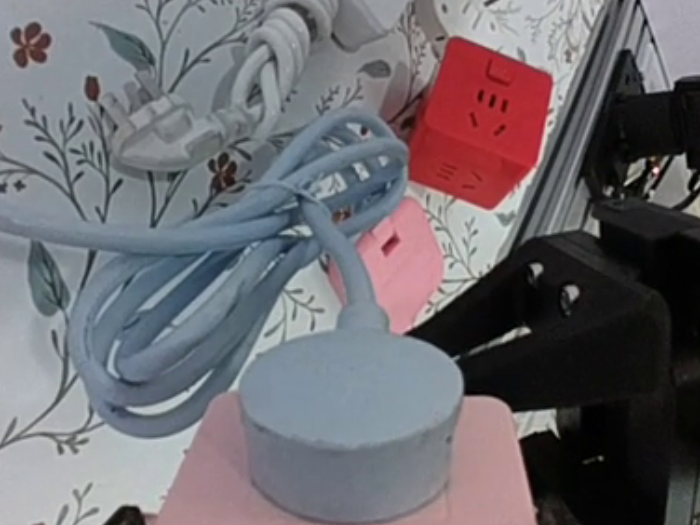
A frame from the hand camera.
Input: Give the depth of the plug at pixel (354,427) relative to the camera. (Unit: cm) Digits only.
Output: 8.6
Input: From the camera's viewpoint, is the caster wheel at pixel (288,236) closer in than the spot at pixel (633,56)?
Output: Can't see any caster wheel
